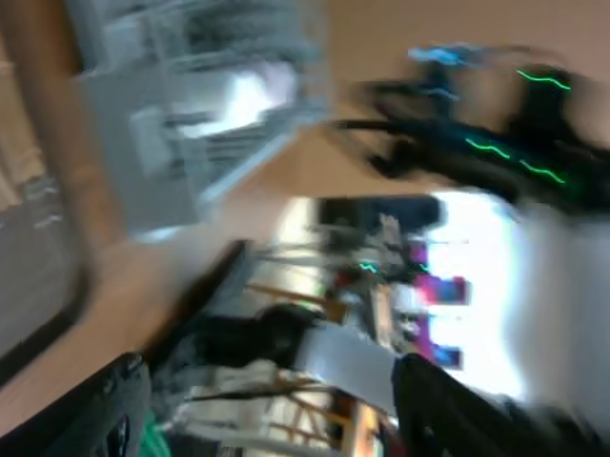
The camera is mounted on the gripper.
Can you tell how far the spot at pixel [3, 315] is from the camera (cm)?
Around 27.7 cm.
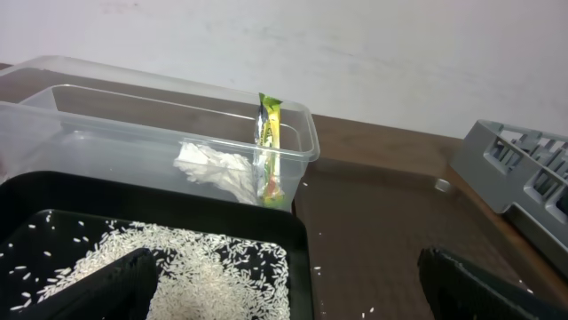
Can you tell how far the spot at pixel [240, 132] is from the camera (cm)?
Around 39.3 cm.
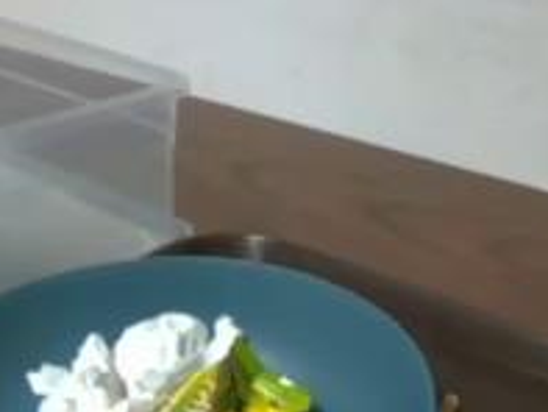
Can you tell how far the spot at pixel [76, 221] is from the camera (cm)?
Around 47.5 cm.
